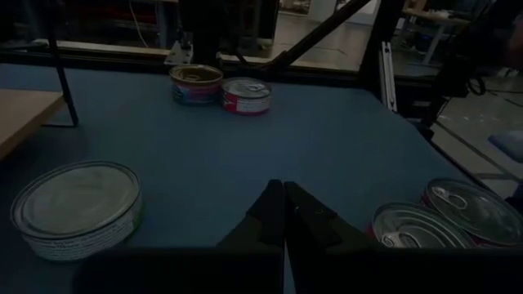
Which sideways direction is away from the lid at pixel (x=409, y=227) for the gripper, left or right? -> left
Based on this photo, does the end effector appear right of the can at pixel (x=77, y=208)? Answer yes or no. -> yes
